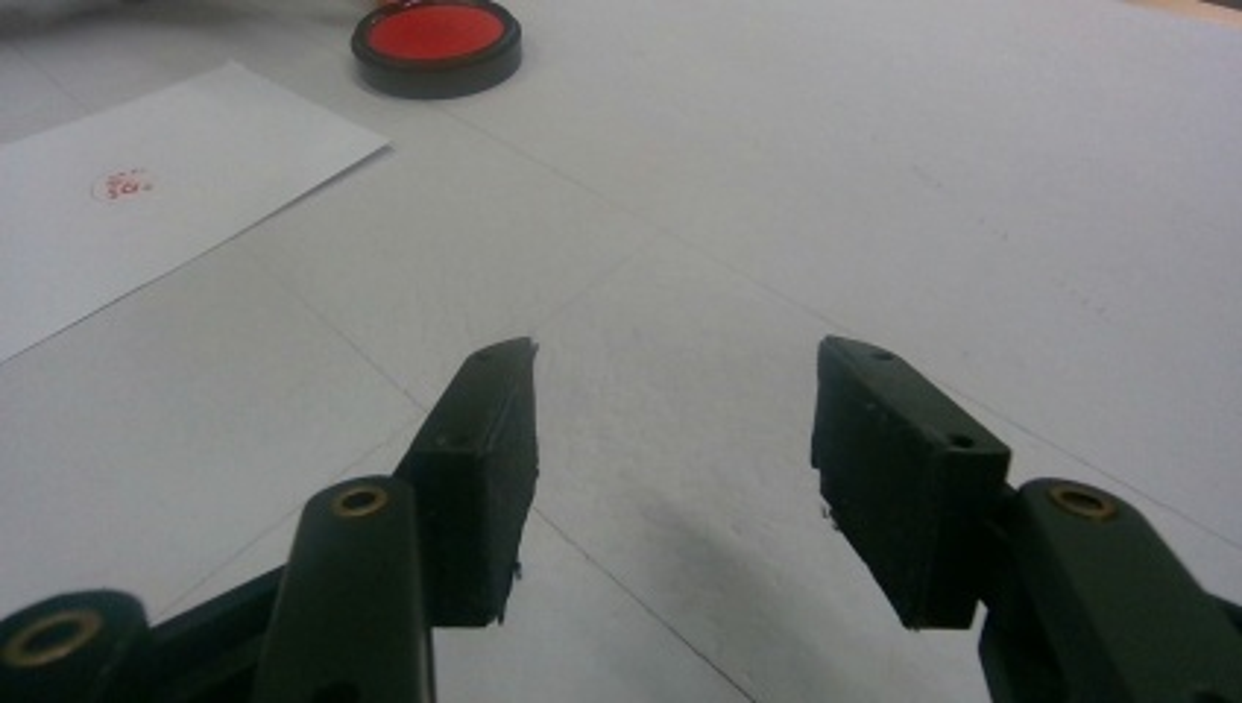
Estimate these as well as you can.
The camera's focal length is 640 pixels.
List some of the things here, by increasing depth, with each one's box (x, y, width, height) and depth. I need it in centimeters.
1. white paper sheet: [0, 64, 387, 299]; 20.1 cm
2. red and black stamp pad: [352, 0, 169, 100]; 25.0 cm

